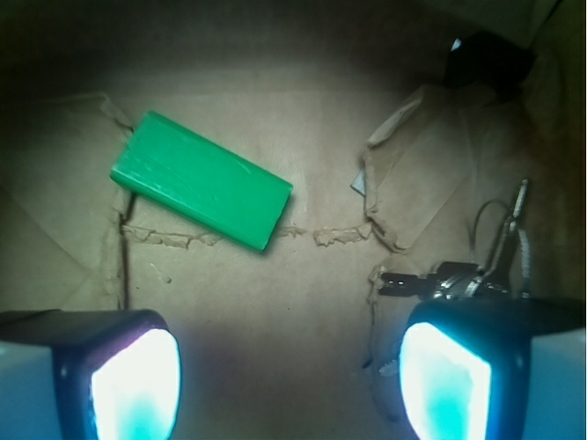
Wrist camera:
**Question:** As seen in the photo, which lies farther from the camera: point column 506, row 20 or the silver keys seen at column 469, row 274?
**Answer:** silver keys seen at column 469, row 274

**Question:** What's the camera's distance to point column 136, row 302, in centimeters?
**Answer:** 11.8

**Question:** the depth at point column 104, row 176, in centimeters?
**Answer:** 12.1

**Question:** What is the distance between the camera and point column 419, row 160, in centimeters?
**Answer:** 13.5

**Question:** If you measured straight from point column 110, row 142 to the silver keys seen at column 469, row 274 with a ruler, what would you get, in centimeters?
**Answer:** 16.4

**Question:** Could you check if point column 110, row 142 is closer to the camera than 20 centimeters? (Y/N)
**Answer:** Y

